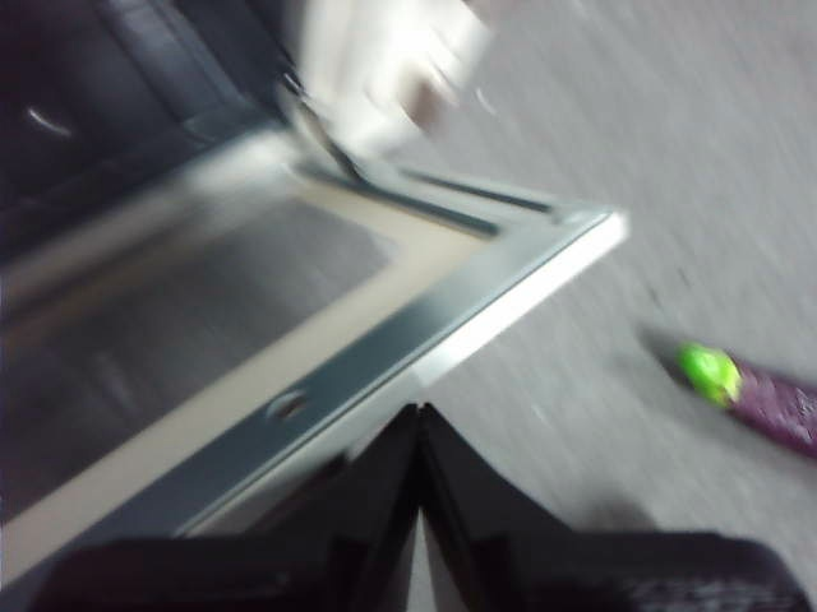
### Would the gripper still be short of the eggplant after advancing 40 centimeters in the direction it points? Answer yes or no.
no

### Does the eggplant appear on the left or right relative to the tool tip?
right

